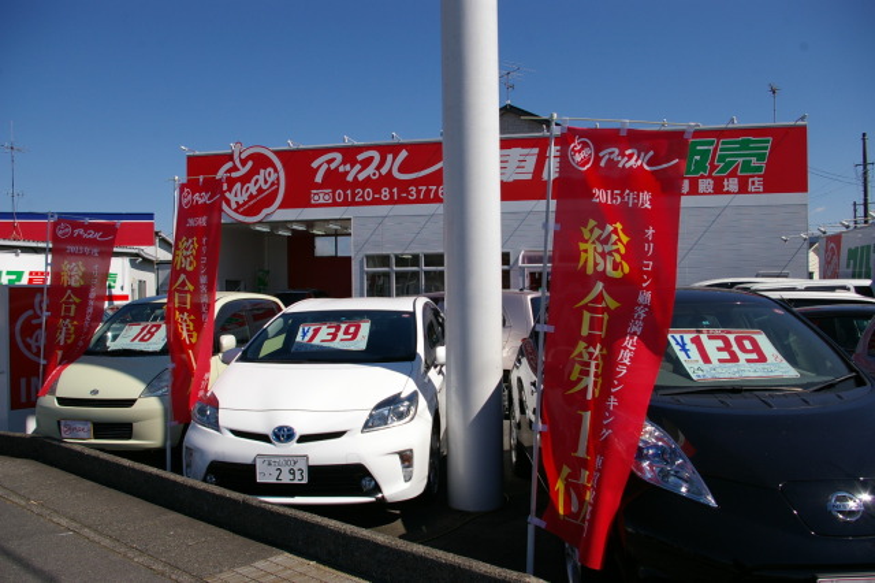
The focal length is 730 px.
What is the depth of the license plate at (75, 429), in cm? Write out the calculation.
Edge pixels: (59, 430), (92, 430)
Actual size ≈ 30.1 cm
Apparent size = 92 - 59 = 33 px
Depth = focal length * actual size / apparent size = 730 * 30.1 / 33 = 665.8 cm
